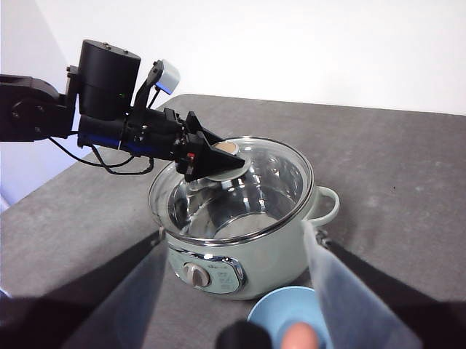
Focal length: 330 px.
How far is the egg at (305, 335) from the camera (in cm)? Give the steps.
Physical span ≈ 3.8 cm
Edges: (284, 335), (317, 335)
Span in pixels = 317 - 284 = 33 px
Depth = focal length · physical span / span in pixels = 330 · 3.8 / 33 = 38.0 cm
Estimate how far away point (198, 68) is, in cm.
102.4
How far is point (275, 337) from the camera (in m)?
0.405
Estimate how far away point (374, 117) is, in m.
0.766
